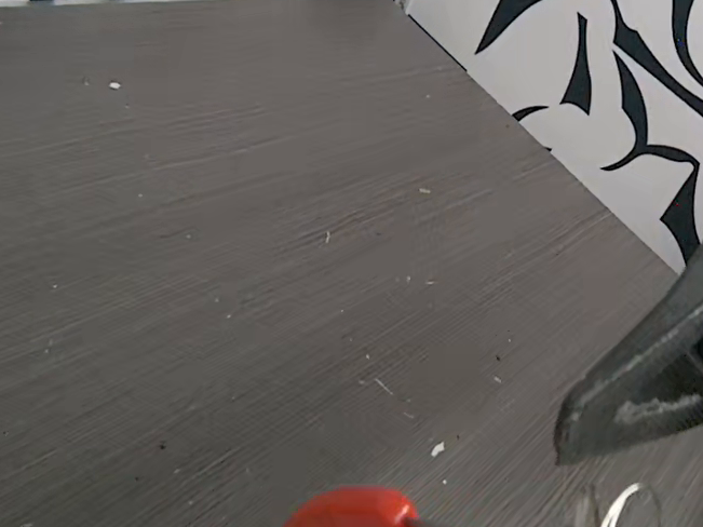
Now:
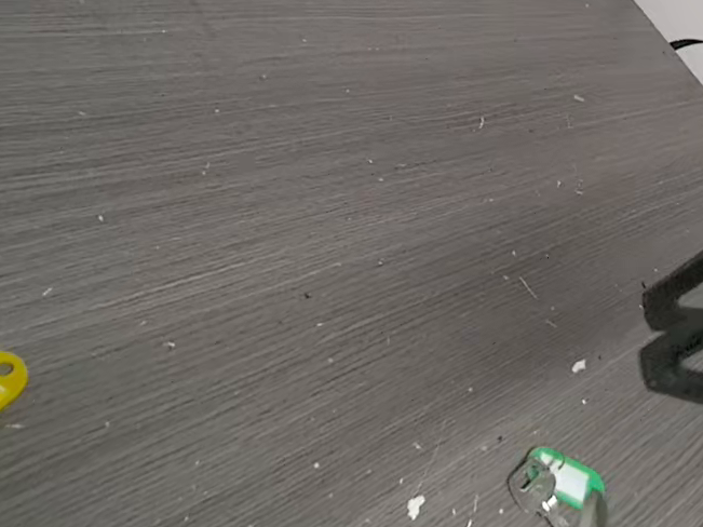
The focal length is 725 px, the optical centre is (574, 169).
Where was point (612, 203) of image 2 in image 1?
[462, 285]
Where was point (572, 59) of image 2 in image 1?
[416, 153]
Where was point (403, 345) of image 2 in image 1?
[263, 469]
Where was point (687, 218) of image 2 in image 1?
[536, 283]
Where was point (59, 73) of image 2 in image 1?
out of view
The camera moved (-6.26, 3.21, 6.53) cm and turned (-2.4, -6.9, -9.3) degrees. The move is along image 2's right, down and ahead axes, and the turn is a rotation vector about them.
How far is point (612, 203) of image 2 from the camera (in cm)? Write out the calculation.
Same point in image 1: (462, 285)
Lens distortion: small, but non-square pixels can throw off triangulation
Estimated depth: about 57.3 cm
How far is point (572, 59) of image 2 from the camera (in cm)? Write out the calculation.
Same point in image 1: (416, 153)
Lens distortion: small, but non-square pixels can throw off triangulation
Estimated depth: about 68.3 cm
